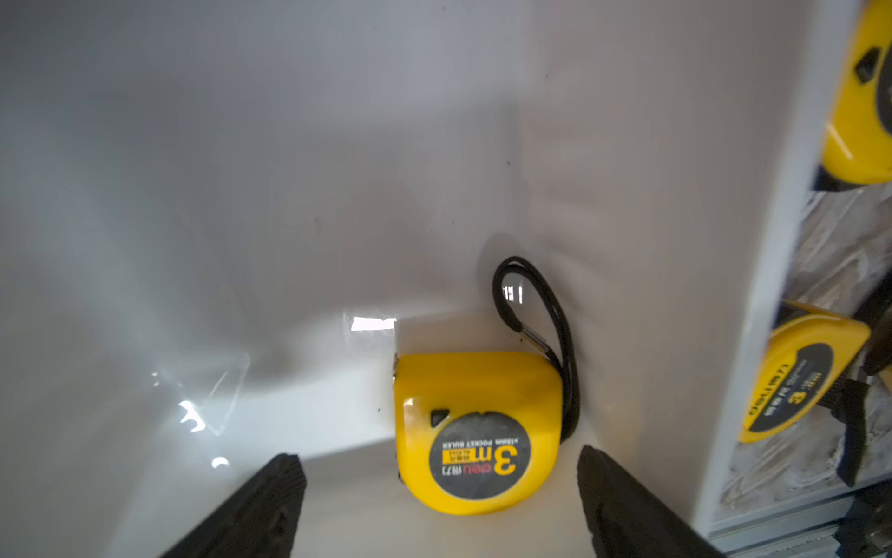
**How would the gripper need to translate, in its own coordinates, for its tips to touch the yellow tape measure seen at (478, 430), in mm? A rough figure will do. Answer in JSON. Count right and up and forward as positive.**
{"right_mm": 12, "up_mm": 3, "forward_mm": 10}

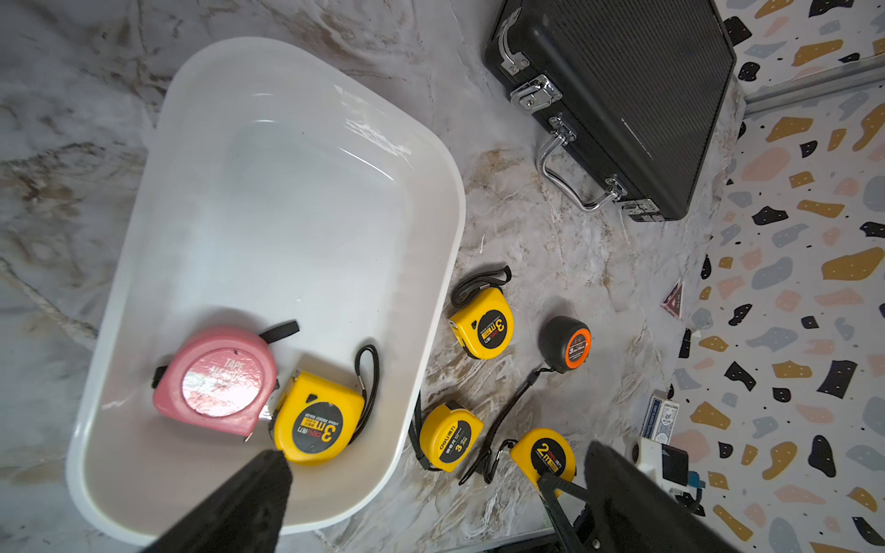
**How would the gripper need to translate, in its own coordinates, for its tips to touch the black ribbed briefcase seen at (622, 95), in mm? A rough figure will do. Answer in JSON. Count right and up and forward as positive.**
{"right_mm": 168, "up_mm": 107, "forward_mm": 262}

